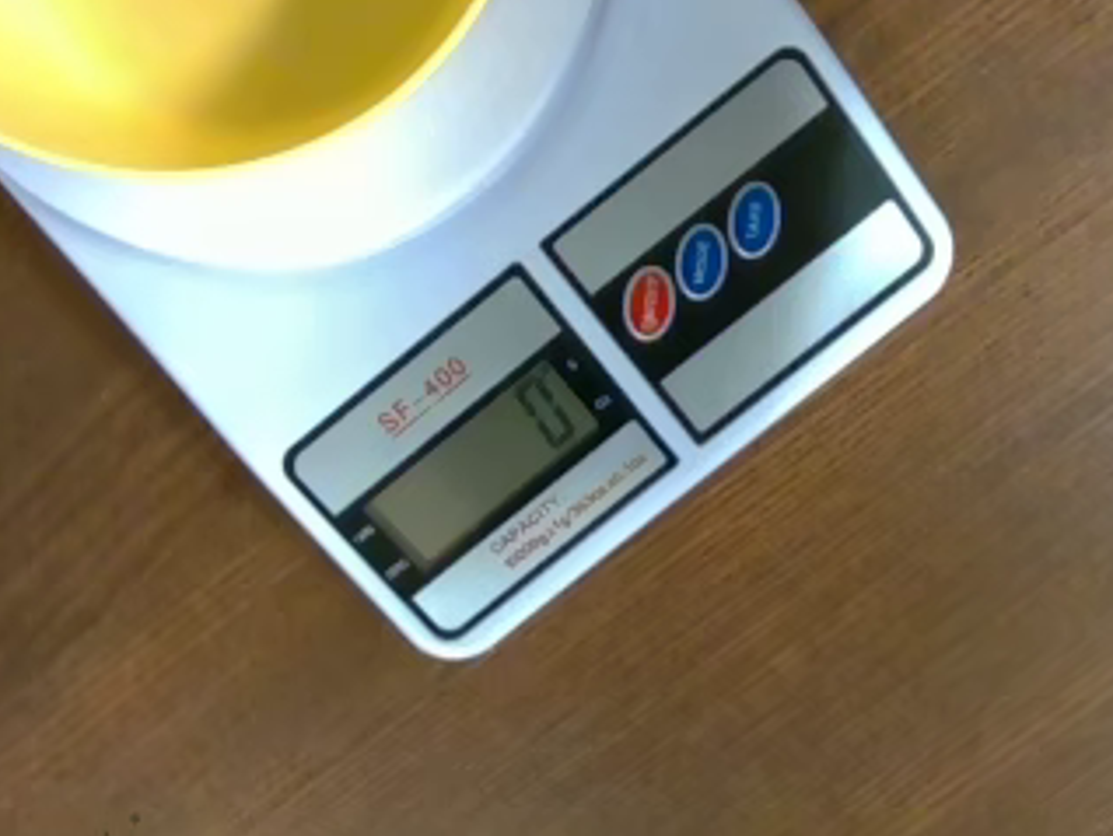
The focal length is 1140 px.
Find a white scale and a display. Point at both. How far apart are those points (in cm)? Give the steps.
White scale: pixel (488, 334), depth ≈ 24.4 cm
Display: pixel (530, 424), depth ≈ 25.0 cm
Offset in the image plane ≈ 2.0 cm
Depth offset = 25.0 - 24.4 = 0.6 cm
Straight-line distance = sqrt(offset in the image plane^2 + depth offset^2) = sqrt(2.0^2 + 0.6^2) = 2.1 cm
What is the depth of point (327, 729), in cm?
27.8
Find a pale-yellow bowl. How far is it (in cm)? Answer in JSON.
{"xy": [138, 40], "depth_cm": 21.2}
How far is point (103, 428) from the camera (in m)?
0.264
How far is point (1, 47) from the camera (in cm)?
19.4
